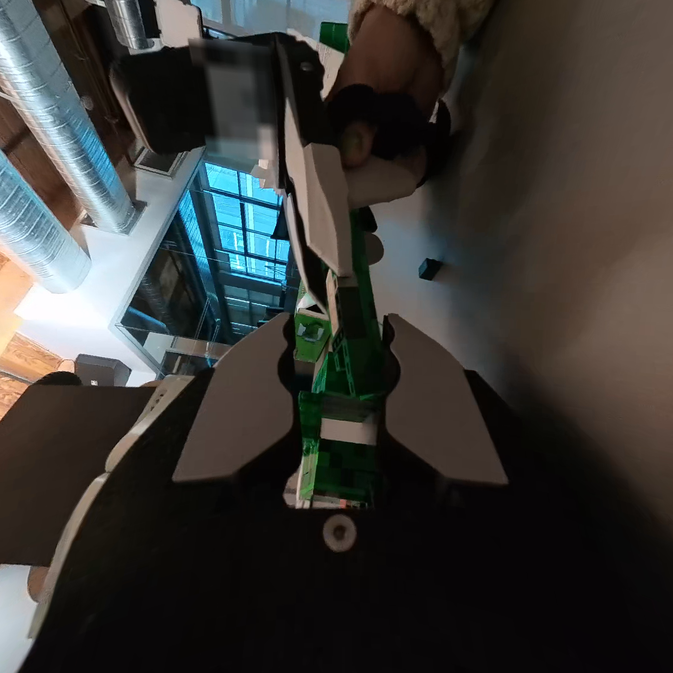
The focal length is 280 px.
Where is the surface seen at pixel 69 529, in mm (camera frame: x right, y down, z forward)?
(-382, 275, 403)

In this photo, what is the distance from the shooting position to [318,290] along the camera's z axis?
0.528 feet

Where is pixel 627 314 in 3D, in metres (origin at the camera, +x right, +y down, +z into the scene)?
(0.071, -0.005, 0.069)

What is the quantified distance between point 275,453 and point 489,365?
8.9 cm

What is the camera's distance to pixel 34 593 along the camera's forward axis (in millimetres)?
379

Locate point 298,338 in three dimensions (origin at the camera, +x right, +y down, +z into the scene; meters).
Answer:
(-0.080, 0.005, 0.597)

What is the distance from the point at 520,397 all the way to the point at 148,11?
2.44 metres

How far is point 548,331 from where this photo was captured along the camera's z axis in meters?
0.09

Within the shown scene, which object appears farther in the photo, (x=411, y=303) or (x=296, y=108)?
(x=411, y=303)

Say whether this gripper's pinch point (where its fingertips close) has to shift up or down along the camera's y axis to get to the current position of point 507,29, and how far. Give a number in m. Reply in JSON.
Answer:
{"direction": "up", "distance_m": 0.149}

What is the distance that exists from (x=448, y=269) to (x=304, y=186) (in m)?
0.09

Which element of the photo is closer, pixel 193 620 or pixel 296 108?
pixel 193 620

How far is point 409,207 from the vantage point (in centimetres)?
24.4

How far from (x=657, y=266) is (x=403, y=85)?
0.531 ft

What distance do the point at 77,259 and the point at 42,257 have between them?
337 millimetres

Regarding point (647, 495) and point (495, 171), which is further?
point (495, 171)

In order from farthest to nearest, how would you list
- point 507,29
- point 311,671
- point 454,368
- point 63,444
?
point 63,444, point 507,29, point 454,368, point 311,671

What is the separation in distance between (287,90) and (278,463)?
159 millimetres

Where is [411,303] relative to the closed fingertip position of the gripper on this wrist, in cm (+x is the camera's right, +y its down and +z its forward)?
(5.3, -1.4, 5.5)

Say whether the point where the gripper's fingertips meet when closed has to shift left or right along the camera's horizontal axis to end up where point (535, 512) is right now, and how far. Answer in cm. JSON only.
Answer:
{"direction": "right", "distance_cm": 3.9}

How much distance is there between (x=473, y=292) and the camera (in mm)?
131

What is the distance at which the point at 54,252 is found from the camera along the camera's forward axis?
230.7 centimetres

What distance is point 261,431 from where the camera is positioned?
0.235ft

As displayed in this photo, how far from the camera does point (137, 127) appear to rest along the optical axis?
0.16 m

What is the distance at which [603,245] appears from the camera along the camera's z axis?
0.255 ft

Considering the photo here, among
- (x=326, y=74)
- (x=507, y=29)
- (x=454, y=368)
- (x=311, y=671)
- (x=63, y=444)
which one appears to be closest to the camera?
(x=311, y=671)

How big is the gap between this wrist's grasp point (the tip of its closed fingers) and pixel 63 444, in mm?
641
